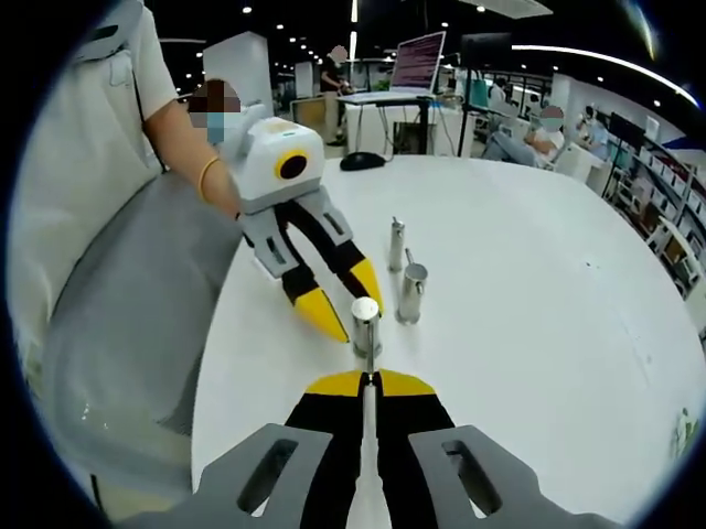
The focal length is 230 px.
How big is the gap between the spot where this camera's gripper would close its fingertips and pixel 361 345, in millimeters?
66

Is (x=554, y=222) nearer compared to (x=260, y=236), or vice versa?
(x=260, y=236)

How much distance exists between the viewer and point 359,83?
379.4 centimetres

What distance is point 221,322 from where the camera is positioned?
22.4cm

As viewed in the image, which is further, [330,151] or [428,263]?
[330,151]

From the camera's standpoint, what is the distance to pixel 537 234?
1.101 feet

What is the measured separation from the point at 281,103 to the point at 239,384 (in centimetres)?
583.0

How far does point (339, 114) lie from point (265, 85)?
1871 millimetres

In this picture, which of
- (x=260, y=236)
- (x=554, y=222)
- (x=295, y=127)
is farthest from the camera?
(x=554, y=222)

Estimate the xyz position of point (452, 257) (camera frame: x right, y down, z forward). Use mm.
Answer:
(116, -14, 294)

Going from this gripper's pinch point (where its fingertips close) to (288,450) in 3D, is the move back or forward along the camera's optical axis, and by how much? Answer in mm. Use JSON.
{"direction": "back", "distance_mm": 76}

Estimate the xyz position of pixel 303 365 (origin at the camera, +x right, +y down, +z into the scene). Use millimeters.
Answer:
(-56, 89, 195)

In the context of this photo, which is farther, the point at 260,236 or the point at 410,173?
the point at 410,173

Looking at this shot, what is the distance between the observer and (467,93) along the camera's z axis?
1.306 m

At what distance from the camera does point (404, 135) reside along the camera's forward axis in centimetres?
222.1

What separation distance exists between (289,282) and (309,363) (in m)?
0.082

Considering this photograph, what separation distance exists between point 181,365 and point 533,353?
1.366ft

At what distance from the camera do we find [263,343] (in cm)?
20.9

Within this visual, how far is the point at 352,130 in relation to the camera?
184.0 cm

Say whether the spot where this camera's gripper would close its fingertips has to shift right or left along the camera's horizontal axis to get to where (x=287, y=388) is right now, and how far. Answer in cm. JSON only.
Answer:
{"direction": "left", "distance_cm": 7.2}

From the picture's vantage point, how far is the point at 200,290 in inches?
10.41

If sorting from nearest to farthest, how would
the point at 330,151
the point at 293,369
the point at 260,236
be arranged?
the point at 260,236 → the point at 293,369 → the point at 330,151

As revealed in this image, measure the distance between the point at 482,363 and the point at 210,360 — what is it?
0.272 metres

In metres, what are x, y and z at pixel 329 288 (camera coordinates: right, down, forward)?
(-0.040, 0.023, 0.261)

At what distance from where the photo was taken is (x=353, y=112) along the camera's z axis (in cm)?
169.9

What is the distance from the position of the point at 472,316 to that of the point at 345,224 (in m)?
0.162

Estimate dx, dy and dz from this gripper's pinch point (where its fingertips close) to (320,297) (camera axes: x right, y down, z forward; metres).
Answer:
(-0.037, -0.040, 0.044)
